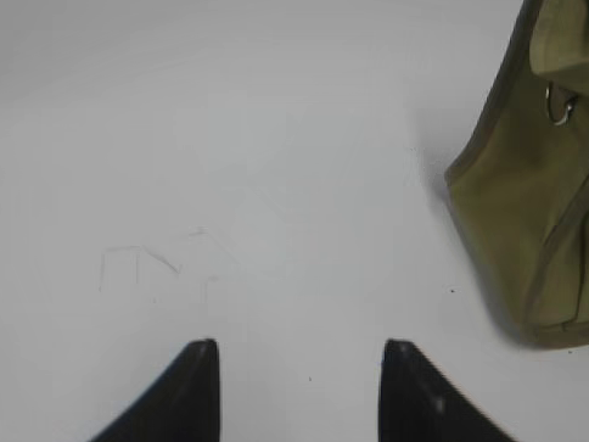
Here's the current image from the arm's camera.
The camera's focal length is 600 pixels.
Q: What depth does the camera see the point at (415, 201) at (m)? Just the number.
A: 0.487
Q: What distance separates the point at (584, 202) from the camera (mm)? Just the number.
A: 325
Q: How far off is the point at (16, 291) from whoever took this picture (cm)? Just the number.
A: 43.4
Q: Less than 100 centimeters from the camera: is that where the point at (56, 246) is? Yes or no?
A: Yes
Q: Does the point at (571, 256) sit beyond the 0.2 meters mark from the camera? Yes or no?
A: Yes
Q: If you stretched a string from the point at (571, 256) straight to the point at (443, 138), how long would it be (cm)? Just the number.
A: 19.4
